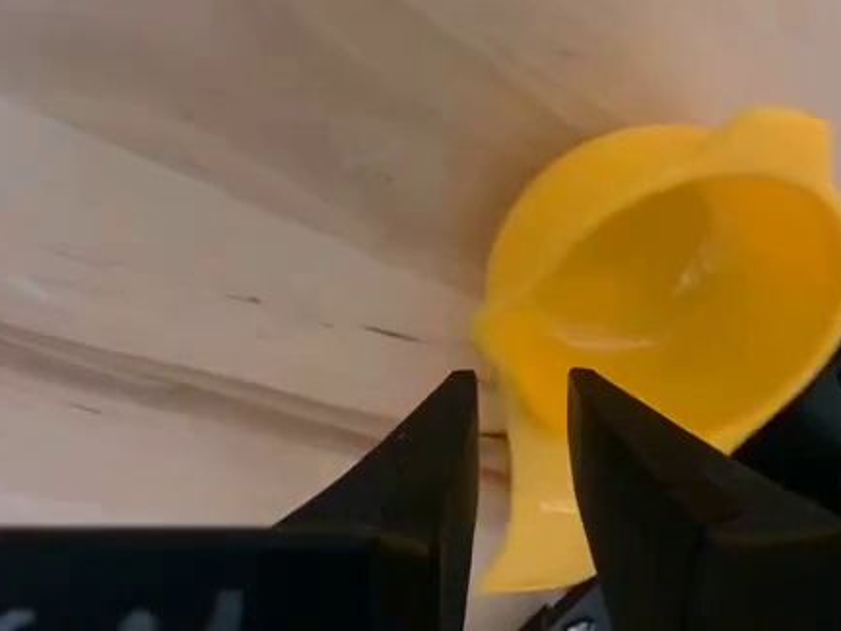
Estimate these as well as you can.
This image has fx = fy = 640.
**Using the camera on my hand, how far up or down is the yellow cup at [674, 272] from where I point?**
up by 1.1 centimeters

**Side offset from my fingertips to the yellow cup at [674, 272]?**
right by 3.3 centimeters

**how far till the fingertips are even with the yellow cup at [674, 272]**
3.1 centimeters

